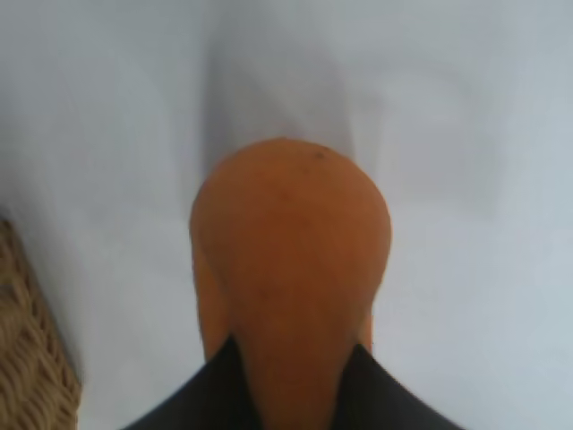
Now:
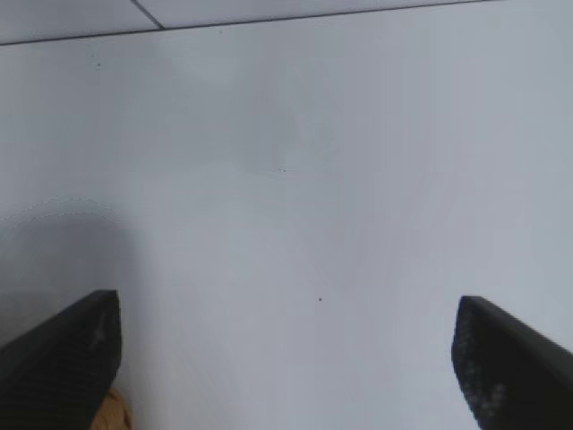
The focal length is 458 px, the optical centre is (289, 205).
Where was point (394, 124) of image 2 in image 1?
out of view
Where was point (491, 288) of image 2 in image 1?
out of view
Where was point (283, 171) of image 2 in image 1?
out of view
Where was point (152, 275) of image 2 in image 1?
out of view
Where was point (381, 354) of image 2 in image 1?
[463, 74]
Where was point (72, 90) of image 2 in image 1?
out of view
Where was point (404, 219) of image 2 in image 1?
out of view
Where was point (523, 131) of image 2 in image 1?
out of view
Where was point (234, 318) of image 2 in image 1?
[146, 31]
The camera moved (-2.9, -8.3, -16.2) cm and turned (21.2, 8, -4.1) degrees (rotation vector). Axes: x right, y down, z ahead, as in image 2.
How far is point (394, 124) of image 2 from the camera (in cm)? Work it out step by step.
Same point in image 1: out of view, so can't triangulate
Estimated depth ~ 31.9 cm
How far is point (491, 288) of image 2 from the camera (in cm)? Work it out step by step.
Same point in image 1: out of view, so can't triangulate
Estimated depth ~ 30.8 cm
